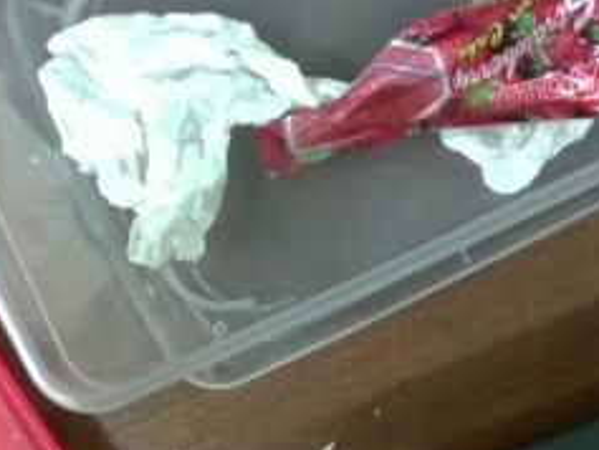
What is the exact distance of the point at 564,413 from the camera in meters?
0.295

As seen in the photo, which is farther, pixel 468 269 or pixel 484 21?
pixel 468 269

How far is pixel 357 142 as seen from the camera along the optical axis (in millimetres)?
289

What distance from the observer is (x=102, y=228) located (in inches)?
12.25

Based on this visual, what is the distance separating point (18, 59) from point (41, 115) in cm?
2.7

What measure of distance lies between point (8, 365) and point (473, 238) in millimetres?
188

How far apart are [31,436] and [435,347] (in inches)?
6.36

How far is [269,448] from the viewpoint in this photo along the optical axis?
308 millimetres

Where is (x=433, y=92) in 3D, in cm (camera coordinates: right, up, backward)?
(4.5, 4.5, -28.4)

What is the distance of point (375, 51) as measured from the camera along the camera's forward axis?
1.039 ft

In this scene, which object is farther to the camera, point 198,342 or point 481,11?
point 198,342

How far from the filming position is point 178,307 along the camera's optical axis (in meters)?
0.313

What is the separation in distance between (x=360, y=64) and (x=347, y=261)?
7.5cm

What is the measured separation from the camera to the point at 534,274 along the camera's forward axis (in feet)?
0.992

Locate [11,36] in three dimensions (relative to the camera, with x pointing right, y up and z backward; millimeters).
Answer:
(-112, 73, -322)

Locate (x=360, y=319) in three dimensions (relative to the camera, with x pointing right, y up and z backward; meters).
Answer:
(0.023, -0.036, -0.307)

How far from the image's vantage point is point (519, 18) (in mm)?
279

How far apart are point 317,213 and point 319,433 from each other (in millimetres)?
83

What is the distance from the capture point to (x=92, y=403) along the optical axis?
0.699 ft
